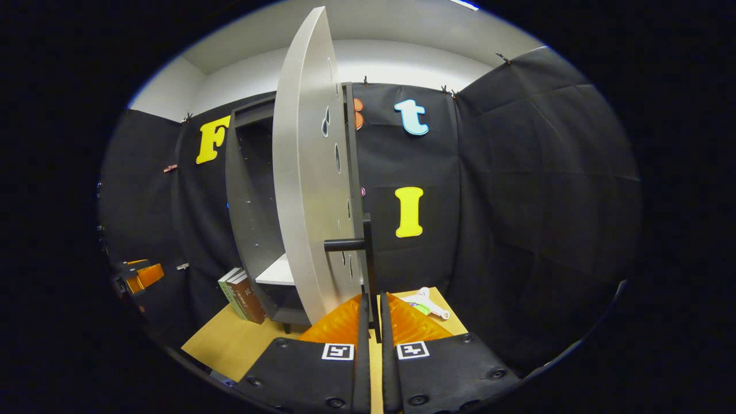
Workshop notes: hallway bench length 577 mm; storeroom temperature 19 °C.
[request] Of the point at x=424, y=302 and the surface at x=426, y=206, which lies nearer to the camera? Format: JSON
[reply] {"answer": "point at x=424, y=302"}
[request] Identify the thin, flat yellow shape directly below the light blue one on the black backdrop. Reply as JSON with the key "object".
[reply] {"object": "letter I"}
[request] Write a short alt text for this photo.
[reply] Robot gripper at an open cabinet door
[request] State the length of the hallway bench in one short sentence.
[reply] The hallway bench is 577 mm long.
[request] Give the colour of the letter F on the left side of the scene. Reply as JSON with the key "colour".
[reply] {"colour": "yellow"}
